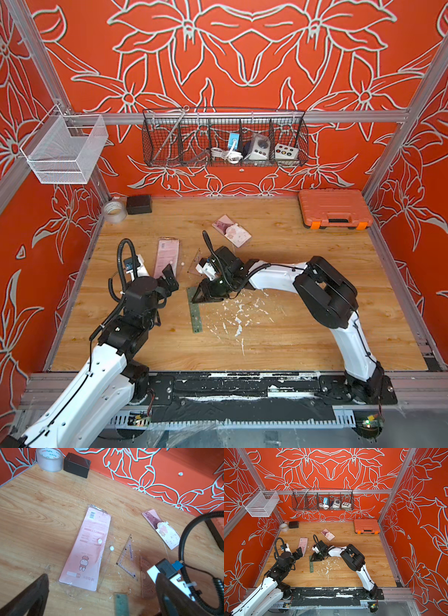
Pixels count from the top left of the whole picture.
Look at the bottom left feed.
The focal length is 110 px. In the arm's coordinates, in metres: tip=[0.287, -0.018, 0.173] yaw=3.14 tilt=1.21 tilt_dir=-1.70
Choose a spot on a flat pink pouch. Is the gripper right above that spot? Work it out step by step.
Flat pink pouch: at (88, 548)
Spot straight below the gripper: (76, 599)
Gap right in the picture: about 0.014 m
Gap up in the picture: about 0.102 m
Picture right, in the arm's axes = (cos(yaw), sin(yaw)) = (cos(3.14), sin(3.14)) = (-1.000, 0.002)
Picture up, in the arm's axes = (-sin(yaw), cos(yaw)) = (-0.002, -1.000)
Move = gap right * picture right + gap up * picture up = 0.014 * (-1.000, 0.002) + 0.102 * (-0.002, -1.000) = (-0.014, -0.102) m
New position = tip + move = (0.287, -0.018) + (-0.014, -0.102) = (0.273, -0.120) m
Length of the move = sqrt((-0.014)^2 + (-0.102)^2) = 0.103 m
Lined up (within 0.02 m)? 0.103 >= 0.02, so no
